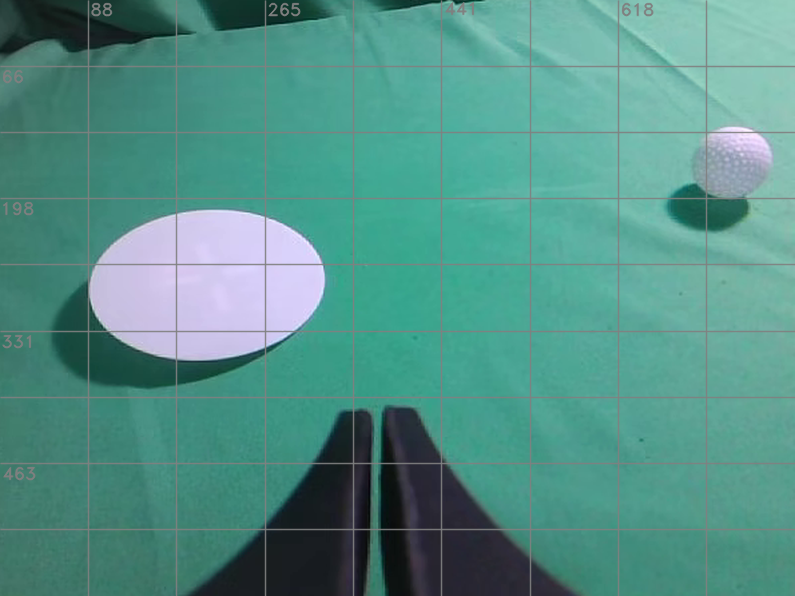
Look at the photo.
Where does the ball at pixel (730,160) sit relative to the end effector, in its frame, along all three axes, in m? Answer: right by 0.190, up by 0.008, forward by 0.256
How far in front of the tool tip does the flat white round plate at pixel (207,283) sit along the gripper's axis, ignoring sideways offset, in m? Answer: 0.213
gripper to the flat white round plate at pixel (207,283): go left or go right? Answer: left
